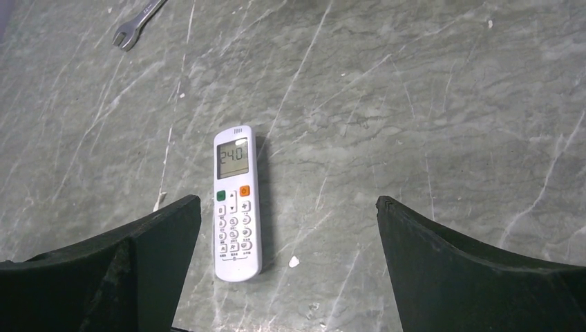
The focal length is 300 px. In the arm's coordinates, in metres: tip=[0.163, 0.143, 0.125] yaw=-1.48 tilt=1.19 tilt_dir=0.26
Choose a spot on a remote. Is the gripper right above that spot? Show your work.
Remote: at (237, 217)
Spot straight below the gripper: (347, 223)
Offset right in the image ≈ -0.096 m
Offset up in the image ≈ 0.007 m
Image right, in the arm's axes = (cos(yaw), sin(yaw)) = (cos(-1.48), sin(-1.48)) = (0.091, -0.996)
Image up, in the arm's axes = (-sin(yaw), cos(yaw)) = (0.996, 0.091)
Move = offset right * image right + offset up * image up = -0.096 * (0.091, -0.996) + 0.007 * (0.996, 0.091) = (-0.002, 0.096) m
Goal = tip + move = (0.163, 0.143) + (-0.002, 0.096) = (0.161, 0.239) m
Length of the move = sqrt((-0.002)^2 + 0.096^2) = 0.096 m
Lined up (within 0.02 m)? 0.096 >= 0.02, so no
